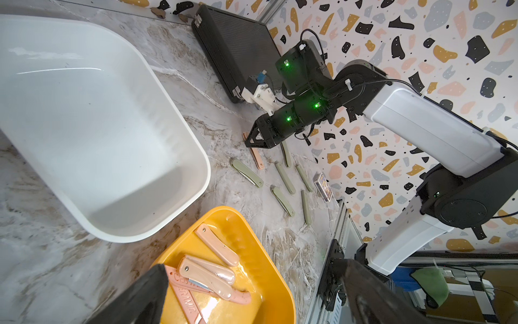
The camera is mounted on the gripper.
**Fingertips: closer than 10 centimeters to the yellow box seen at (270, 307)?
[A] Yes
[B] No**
B

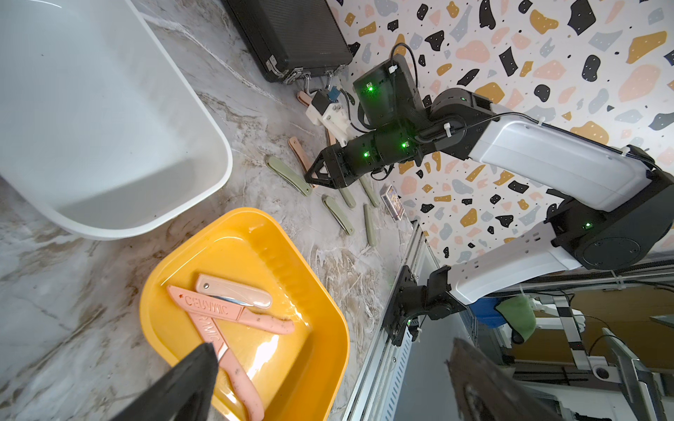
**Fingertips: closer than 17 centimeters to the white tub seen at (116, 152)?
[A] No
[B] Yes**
A

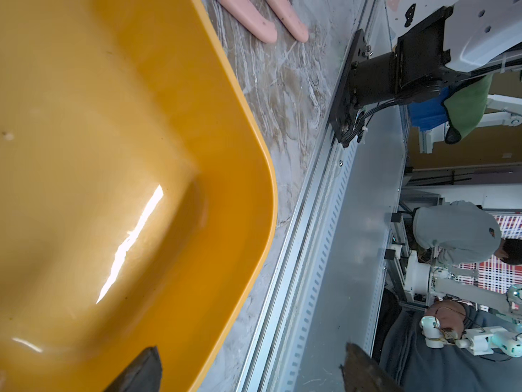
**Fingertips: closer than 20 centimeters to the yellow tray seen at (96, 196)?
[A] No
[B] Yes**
B

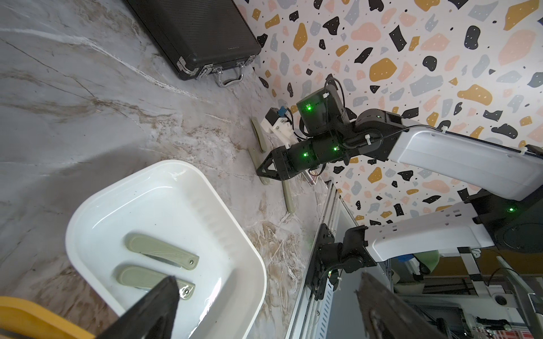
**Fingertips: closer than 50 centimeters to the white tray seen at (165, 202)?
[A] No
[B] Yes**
B

